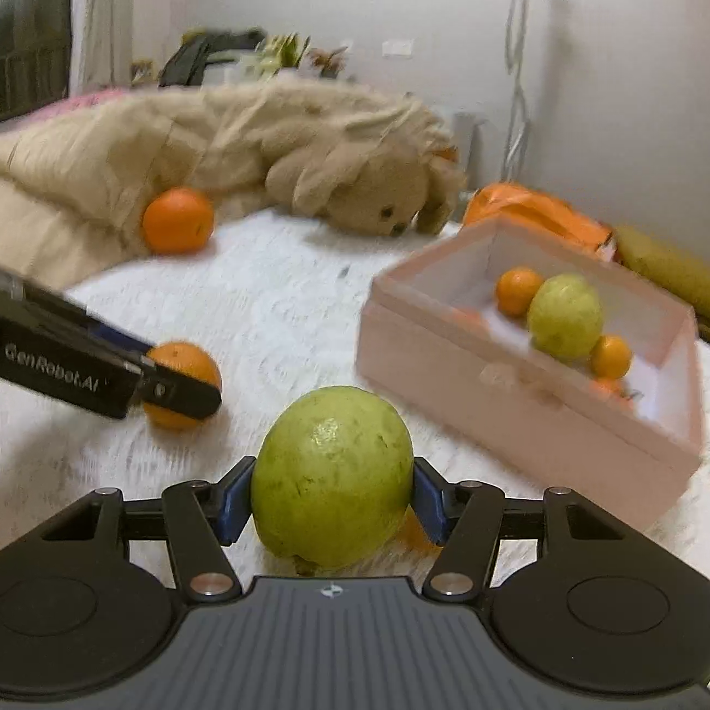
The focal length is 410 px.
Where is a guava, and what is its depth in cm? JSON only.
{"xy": [331, 479], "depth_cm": 10.5}
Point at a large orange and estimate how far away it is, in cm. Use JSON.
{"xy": [179, 218], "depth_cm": 35.0}
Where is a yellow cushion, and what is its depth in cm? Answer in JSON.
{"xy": [668, 267], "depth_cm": 99.5}
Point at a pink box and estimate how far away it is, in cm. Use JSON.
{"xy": [435, 341], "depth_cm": 19.9}
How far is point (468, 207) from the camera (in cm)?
37.4
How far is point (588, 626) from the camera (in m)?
0.040
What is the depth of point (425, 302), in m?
0.197
